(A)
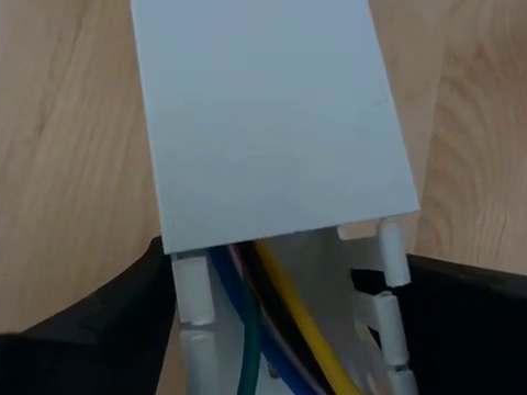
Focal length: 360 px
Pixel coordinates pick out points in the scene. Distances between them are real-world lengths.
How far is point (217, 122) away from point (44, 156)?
6.9 cm
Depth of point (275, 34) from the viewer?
7.5 cm
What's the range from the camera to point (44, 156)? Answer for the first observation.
10.7 cm
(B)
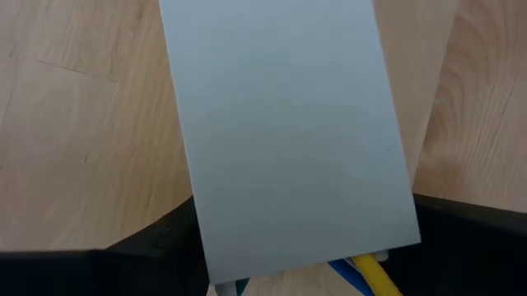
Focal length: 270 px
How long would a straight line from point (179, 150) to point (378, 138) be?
7.6 cm
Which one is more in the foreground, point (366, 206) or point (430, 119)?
point (366, 206)
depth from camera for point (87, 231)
10.8 cm
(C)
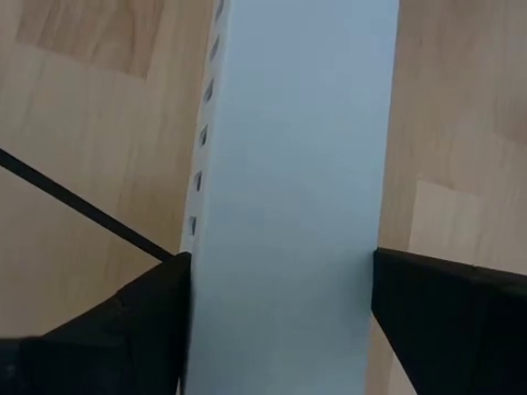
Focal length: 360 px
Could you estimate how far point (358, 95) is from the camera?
9.9 cm
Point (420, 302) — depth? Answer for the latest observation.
8.0 cm
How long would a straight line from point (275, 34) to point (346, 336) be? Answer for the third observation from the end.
8.8 cm
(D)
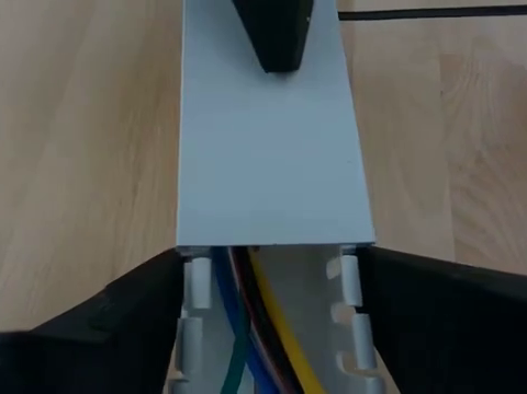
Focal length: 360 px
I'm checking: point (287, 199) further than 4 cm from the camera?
yes
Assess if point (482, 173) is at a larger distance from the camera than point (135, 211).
yes
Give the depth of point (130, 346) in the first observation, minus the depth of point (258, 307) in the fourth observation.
-4.0 cm
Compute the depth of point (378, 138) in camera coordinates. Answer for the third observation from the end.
7.3 cm
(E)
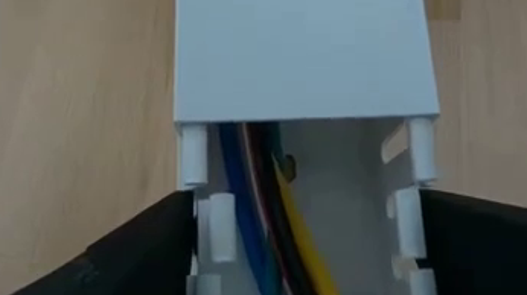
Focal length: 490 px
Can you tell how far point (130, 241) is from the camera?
7.6 cm
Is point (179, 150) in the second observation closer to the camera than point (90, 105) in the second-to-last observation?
yes
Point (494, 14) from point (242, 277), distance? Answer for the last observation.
11.1 cm
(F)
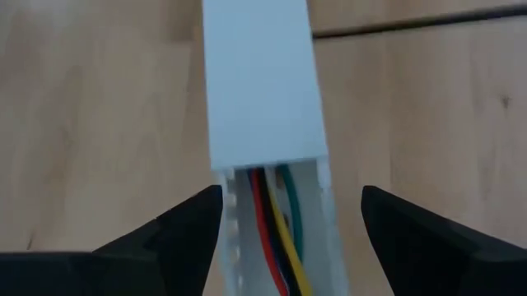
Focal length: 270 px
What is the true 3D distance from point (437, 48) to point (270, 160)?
13.3 cm
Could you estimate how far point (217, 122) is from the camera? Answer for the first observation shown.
7.2 cm
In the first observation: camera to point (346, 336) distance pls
11.1 cm
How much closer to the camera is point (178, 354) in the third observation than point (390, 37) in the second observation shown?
3.1 cm
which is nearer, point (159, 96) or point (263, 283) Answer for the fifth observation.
point (263, 283)
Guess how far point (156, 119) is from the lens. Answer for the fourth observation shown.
15.2 cm
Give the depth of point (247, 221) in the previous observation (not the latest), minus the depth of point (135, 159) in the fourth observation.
-3.4 cm
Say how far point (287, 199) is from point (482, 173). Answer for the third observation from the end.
11.7 cm
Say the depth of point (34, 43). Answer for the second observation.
10.9 cm
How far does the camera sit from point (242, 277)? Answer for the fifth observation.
12.6 cm
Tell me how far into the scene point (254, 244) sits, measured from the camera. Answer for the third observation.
9.0 cm
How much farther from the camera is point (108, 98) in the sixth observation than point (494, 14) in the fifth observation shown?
4.8 cm
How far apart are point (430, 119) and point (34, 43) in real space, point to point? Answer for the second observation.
16.9 cm
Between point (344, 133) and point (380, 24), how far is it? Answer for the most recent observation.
7.8 cm
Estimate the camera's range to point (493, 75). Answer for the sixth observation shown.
15.5 cm
